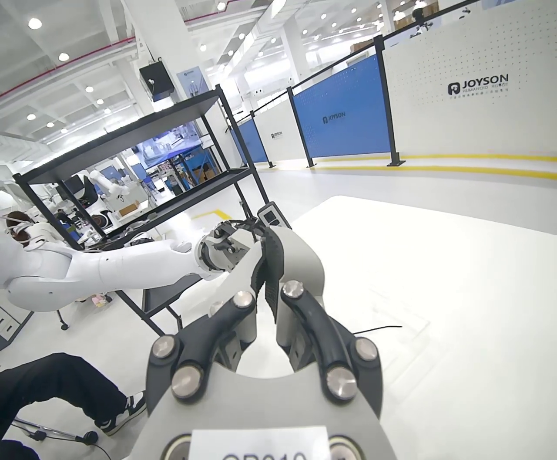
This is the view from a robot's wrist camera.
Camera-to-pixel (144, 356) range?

~1.21 meters

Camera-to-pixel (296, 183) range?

~2.82 meters

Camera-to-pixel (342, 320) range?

~0.33 meters

